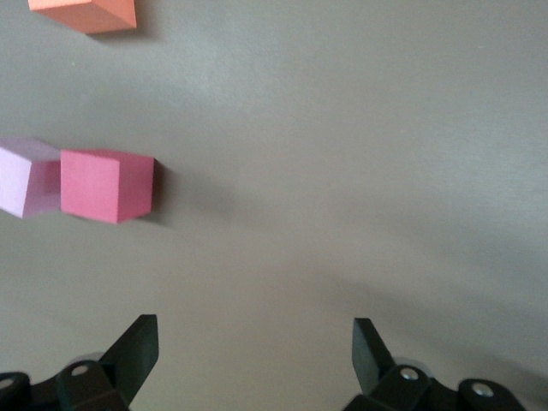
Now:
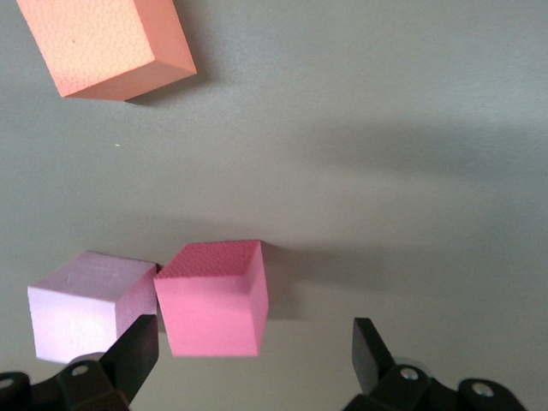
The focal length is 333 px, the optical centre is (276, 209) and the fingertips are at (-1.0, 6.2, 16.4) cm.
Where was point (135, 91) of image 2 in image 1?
[89, 26]
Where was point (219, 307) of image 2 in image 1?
[98, 180]
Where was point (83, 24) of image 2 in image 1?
out of view
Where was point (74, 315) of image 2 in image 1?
[4, 165]
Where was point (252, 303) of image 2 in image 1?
[123, 185]
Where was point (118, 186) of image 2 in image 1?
[66, 93]
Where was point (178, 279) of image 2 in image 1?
[76, 154]
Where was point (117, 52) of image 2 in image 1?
out of view
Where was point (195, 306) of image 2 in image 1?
[83, 177]
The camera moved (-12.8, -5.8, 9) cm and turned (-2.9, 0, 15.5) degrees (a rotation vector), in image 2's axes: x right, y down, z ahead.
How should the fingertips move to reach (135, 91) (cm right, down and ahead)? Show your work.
In image 1: (89, 26)
Lens distortion: small
Without the rotation = (89, 26) rotated by (2.9, 0, -15.5) degrees = (39, 63)
Parallax in x = 39 - 135 = -96 px
Pixels from centre = 39 - 276 = -237 px
Depth = (focal length × move right - pixels from centre × move ahead) / parallax = (333 × (-12.8) - (-237) × 9) / (-96) = (-4262.4 - (-2133)) / (-96) = -2129.4 / (-96) = 22.2 cm
Right of the camera = (x - centre x) × depth / focal length = (135 - 276) × 22.2 / 333 = -9.4 cm
Down from the camera = (y - centre y) × depth / focal length = (91 - 209) × 22.2 / 333 = -7.9 cm
From the fingertips = (right, down, depth) - fingertips = (-9.4, -7.9, 22.2) - (-1.0, 6.2, 16.4) = (-8.4, -14.1, 5.8) cm
Between the fingers? no
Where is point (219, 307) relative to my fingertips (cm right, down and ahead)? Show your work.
In image 1: (98, 180)
Lens distortion: small
Without the rotation = (98, 180) rotated by (2.9, 0, -15.5) degrees = (94, 212)
Parallax in x = 94 - 219 = -125 px
Pixels from centre = 94 - 276 = -182 px
Depth = (focal length × move right - pixels from centre × move ahead) / parallax = (333 × (-12.8) - (-182) × 9) / (-125) = (-4262.4 - (-1638)) / (-125) = -2624.4 / (-125) = 21.0 cm
Right of the camera = (x - centre x) × depth / focal length = (219 - 276) × 21.0 / 333 = -3.6 cm
Down from the camera = (y - centre y) × depth / focal length = (307 - 209) × 21.0 / 333 = 6.2 cm
From the fingertips = (right, down, depth) - fingertips = (-3.6, 6.2, 21.0) - (-1.0, 6.2, 16.4) = (-2.6, 0.0, 4.6) cm
Between the fingers? no
